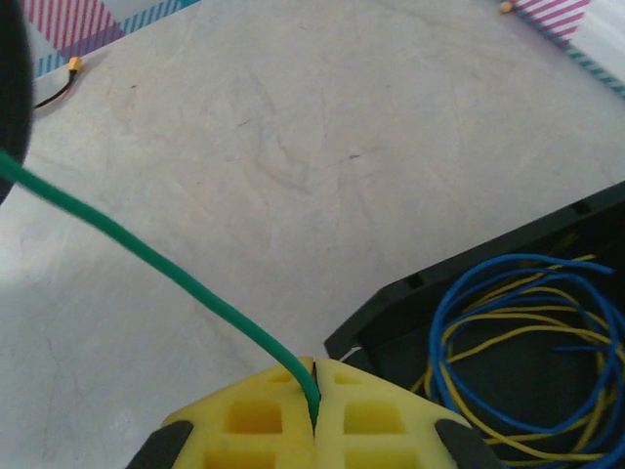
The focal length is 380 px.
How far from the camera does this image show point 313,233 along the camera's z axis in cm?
29.7

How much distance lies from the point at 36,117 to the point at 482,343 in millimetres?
495

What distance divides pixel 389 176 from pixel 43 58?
496mm

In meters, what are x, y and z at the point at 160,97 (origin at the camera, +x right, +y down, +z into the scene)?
(-0.155, -0.146, 0.402)

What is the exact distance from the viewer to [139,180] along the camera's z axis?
0.355 meters

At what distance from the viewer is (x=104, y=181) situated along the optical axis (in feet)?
1.193

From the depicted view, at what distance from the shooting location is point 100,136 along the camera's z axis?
39.3cm

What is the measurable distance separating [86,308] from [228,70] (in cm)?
26.7

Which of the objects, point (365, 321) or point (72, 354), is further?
point (72, 354)

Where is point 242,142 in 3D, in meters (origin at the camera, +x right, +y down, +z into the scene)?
(-0.060, -0.086, 0.352)

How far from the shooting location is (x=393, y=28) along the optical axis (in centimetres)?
38.1

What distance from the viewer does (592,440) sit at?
196 mm

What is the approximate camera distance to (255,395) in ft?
0.238

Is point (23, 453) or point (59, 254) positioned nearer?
point (23, 453)

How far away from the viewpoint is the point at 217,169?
34.4 cm

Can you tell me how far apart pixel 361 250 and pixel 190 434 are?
23.1cm

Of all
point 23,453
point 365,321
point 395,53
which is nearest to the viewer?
point 365,321

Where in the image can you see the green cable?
[195,292]
